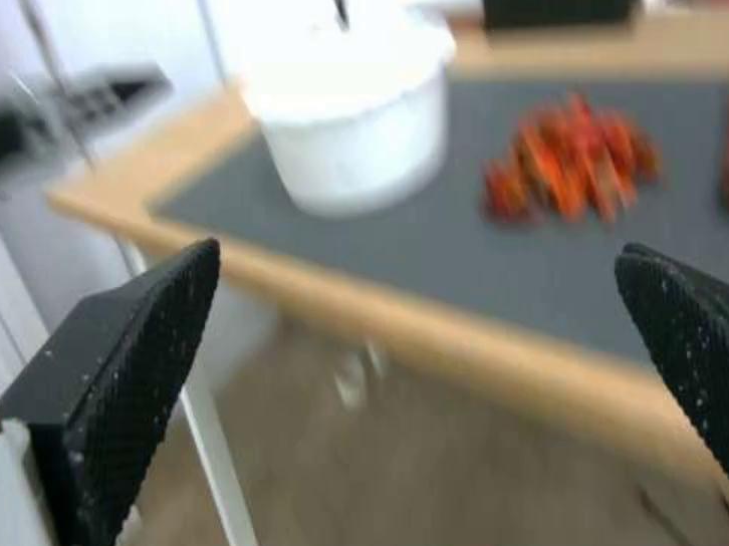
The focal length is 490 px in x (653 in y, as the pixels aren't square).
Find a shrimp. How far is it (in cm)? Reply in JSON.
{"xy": [569, 160], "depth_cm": 44.9}
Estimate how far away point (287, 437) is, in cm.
133.0
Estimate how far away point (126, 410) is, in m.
0.08
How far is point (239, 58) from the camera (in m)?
1.35
